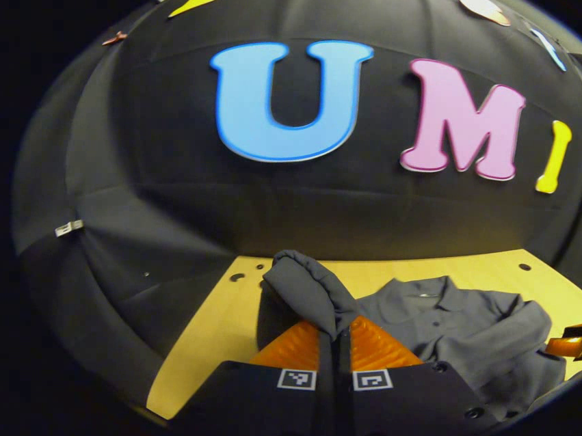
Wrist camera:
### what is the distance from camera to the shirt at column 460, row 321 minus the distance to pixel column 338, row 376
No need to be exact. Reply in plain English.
Roughly 25 centimetres farther from the camera.

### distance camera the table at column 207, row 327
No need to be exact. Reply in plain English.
Looks like 39 centimetres.

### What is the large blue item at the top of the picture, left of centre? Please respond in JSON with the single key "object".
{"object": "letter U"}

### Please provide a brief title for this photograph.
Robotic Gripper Handling Dark Clothing

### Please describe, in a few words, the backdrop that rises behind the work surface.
Black fabric with colourful letters

